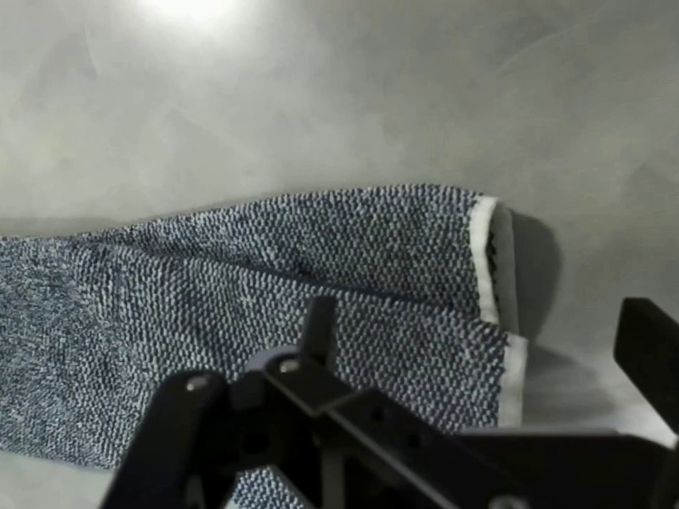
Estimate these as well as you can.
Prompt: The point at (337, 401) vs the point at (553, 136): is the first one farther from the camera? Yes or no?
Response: no

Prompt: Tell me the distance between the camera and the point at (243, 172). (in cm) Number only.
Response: 26.9

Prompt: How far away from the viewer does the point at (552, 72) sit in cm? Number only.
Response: 20.2

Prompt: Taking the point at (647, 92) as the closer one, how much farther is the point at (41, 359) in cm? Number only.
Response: 11.1

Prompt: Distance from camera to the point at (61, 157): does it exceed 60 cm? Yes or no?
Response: no

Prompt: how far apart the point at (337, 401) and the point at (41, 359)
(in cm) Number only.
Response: 25.9

